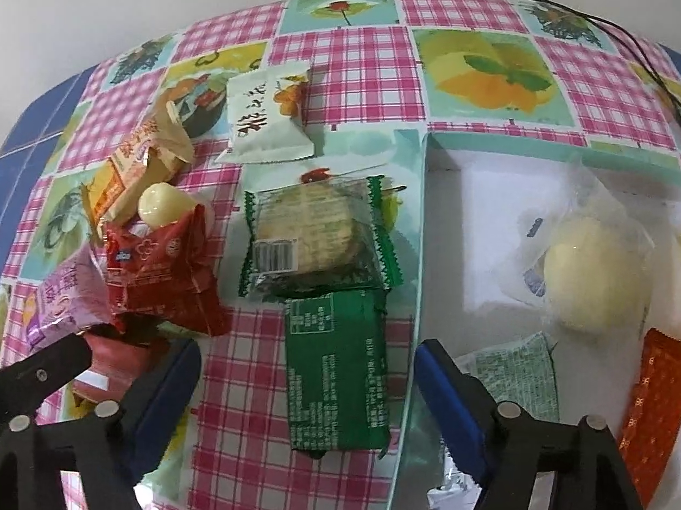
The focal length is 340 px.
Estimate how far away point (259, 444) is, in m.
0.148
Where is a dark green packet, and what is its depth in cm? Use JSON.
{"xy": [335, 334], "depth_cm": 13.7}
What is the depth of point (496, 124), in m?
0.184
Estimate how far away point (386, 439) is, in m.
0.116
